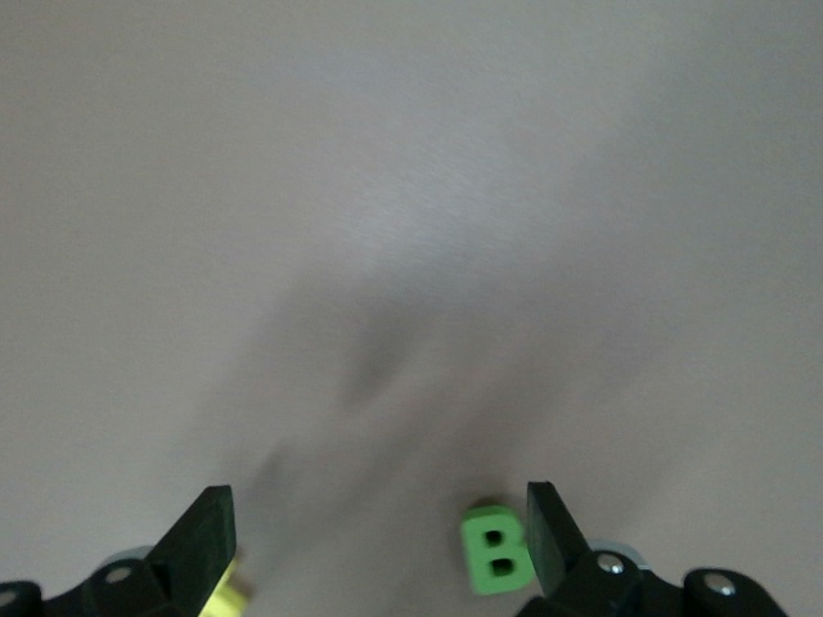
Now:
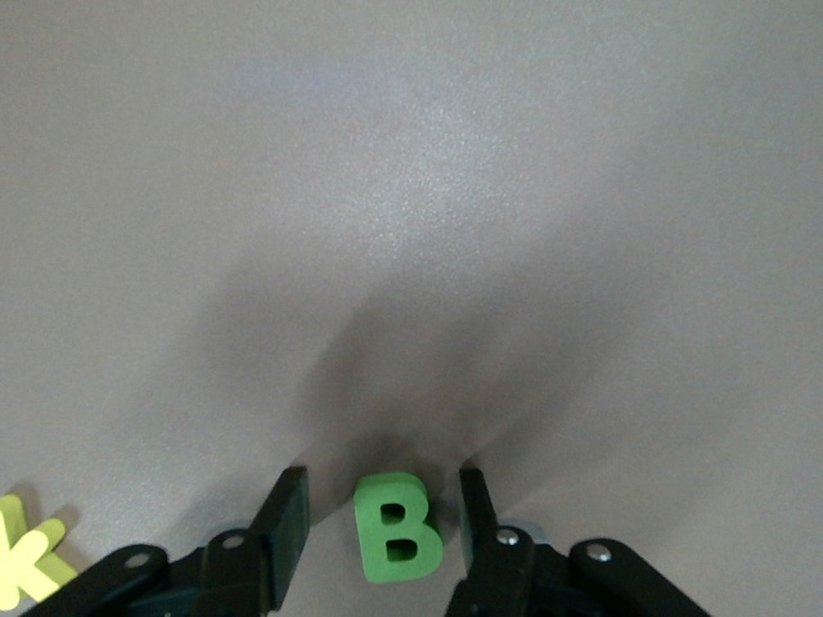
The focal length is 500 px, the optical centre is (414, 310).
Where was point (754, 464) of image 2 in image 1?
[779, 484]
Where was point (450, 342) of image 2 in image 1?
[529, 400]
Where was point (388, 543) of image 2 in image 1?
[492, 562]
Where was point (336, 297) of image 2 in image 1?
[438, 371]
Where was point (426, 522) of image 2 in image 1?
[520, 544]
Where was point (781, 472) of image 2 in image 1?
[802, 490]
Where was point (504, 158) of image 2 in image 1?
[563, 257]
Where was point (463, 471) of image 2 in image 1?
[545, 501]
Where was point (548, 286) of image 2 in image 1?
[603, 352]
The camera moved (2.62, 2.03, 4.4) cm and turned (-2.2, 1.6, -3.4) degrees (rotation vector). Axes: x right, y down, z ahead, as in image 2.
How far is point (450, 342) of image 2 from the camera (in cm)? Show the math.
In image 1: (529, 400)
Lens distortion: small
Without the rotation = (529, 400) rotated by (2.2, -1.6, 3.4) degrees = (509, 386)
Shift in x = 509 − 450 = 59 px
Pixels from centre = 509 − 414 = 95 px
Depth = (focal length × move right − pixels from centre × move ahead) / shift = (500 × 2.62 − 95 × 4.4) / 59 = (1310 − 418) / 59 = 892 / 59 = 15.1 cm
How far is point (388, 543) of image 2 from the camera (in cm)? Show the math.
In image 1: (492, 562)
Lens distortion: small
Without the rotation = (492, 562) rotated by (2.2, -1.6, 3.4) degrees = (462, 541)
Shift in x = 462 − 388 = 74 px
Pixels from centre = 462 − 414 = 48 px
Depth = (focal length × move right − pixels from centre × move ahead) / shift = (500 × 2.62 − 48 × 4.4) / 74 = (1310 − 211.2) / 74 = 1098.8 / 74 = 14.8 cm
